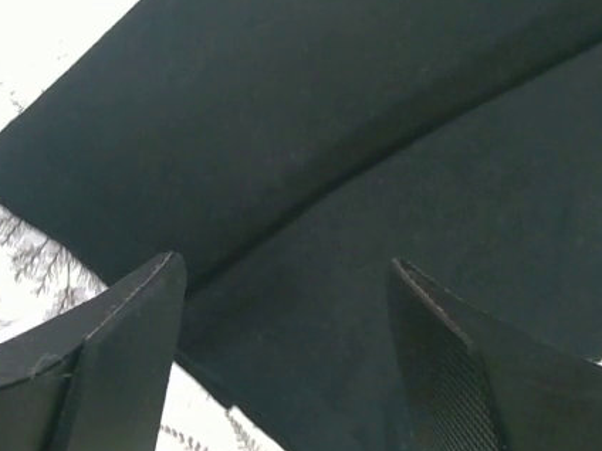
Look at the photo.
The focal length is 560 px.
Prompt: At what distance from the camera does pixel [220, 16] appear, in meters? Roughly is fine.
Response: Depth: 0.19 m.

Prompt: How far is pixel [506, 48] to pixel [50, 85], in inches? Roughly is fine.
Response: Around 7 in.

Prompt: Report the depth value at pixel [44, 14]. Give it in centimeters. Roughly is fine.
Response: Looks like 18 cm.

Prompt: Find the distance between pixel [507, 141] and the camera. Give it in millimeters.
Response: About 216 mm from the camera.

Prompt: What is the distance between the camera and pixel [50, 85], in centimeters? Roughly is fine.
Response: Around 18 cm.

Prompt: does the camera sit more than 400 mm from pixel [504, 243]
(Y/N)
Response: N

